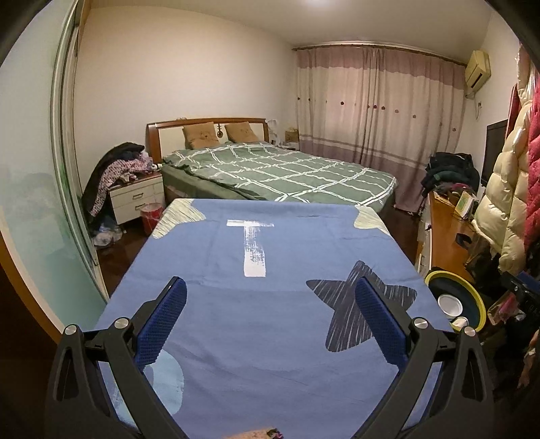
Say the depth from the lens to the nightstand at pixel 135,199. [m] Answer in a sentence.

The camera is 1.71 meters from the nightstand at pixel 135,199.

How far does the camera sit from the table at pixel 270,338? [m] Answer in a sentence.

That's 0.25 meters.

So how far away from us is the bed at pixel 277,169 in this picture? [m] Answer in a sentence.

The camera is 1.87 meters from the bed at pixel 277,169.

